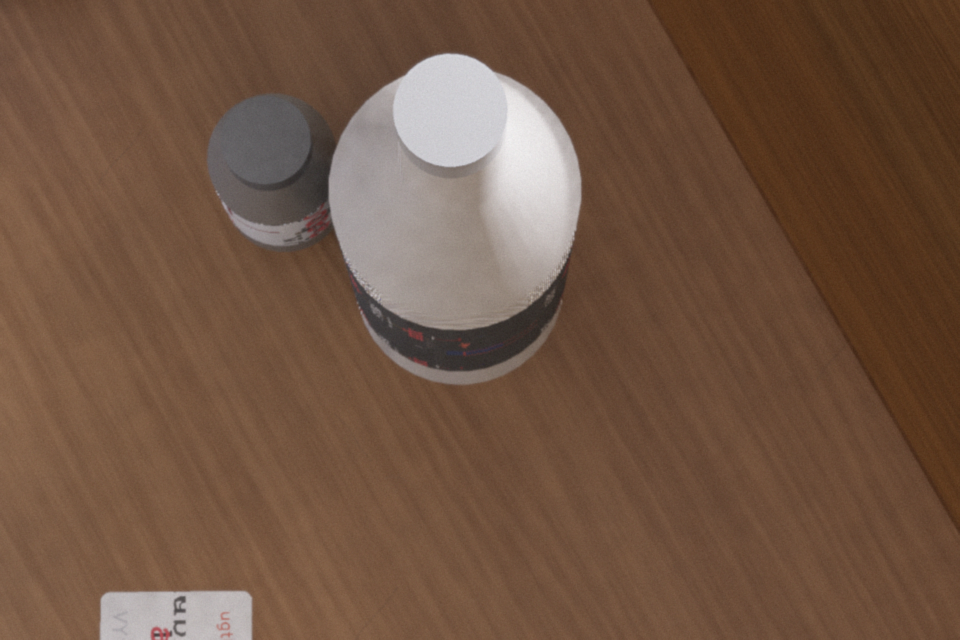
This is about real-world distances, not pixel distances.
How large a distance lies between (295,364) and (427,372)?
0.054 meters

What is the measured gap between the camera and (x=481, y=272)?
0.850m

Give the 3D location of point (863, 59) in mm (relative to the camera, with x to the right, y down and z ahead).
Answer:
(137, -93, 1037)

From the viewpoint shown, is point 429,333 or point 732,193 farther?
point 732,193

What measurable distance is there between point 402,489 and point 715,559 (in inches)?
4.54

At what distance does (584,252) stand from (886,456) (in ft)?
0.433

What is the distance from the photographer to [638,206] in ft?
3.481

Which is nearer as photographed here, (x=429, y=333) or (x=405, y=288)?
(x=405, y=288)

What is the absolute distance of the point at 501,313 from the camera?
0.887 metres

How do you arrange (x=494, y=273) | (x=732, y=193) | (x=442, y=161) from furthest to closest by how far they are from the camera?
(x=732, y=193)
(x=494, y=273)
(x=442, y=161)

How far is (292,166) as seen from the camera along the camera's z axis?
3.165 ft

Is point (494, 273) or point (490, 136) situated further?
point (494, 273)

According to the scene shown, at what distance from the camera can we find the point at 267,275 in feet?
3.471

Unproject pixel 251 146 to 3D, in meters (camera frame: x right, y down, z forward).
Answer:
(-0.076, -0.058, 0.966)

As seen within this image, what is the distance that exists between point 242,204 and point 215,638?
6.39 inches

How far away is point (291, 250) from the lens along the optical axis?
1056 mm

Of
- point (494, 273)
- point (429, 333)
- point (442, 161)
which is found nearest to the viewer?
point (442, 161)

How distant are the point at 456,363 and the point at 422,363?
0.021 metres

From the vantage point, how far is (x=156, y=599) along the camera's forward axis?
104.1cm

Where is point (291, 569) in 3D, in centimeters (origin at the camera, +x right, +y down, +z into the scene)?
(-6.8, 9.0, 104.3)

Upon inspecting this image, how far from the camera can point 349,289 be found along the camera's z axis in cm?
105.7

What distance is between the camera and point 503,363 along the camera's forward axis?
101.7 centimetres

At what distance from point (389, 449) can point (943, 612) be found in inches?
8.16
